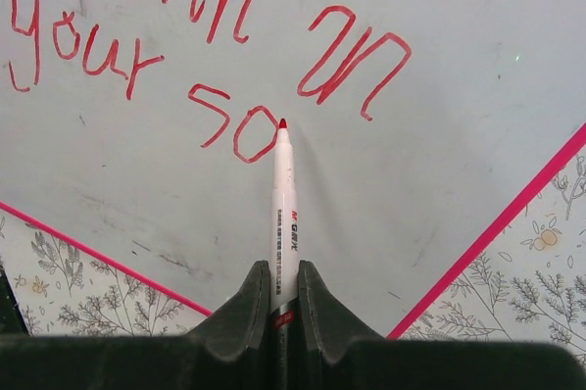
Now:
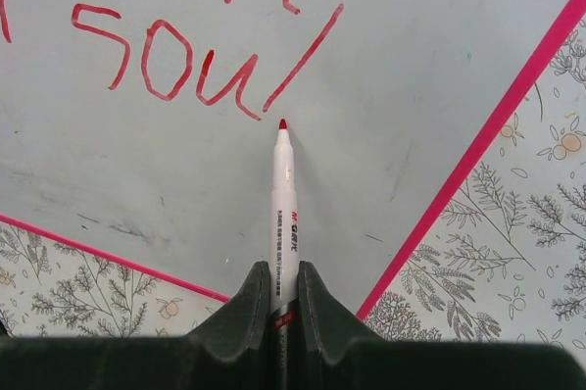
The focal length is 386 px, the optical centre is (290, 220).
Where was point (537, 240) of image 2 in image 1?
[516, 316]
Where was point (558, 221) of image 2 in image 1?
[534, 302]
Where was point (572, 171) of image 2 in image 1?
[548, 262]
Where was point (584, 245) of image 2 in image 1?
[555, 326]
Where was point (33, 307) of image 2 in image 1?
[60, 317]
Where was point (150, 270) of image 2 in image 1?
[180, 297]
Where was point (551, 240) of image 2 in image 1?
[527, 318]
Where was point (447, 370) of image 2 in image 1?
on the gripper
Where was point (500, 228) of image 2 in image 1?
[486, 302]
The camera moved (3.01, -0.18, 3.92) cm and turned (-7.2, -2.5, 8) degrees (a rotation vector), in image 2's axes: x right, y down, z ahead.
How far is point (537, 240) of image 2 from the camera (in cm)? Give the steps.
Same point in image 1: (516, 316)
Lens distortion: small
With the camera's turn undone = (516, 316) rotated by (7.2, 2.5, -8) degrees = (543, 234)
Shift in x = 543 - 537 = 6 px, too small to triangulate
Depth by eye ≈ 25.3 cm
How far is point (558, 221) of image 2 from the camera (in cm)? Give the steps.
Same point in image 1: (534, 302)
Lens distortion: small
With the camera's turn undone = (534, 302) rotated by (7.2, 2.5, -8) degrees = (561, 218)
Shift in x = 561 - 558 = 3 px, too small to triangulate
Depth by eye ≈ 25.3 cm
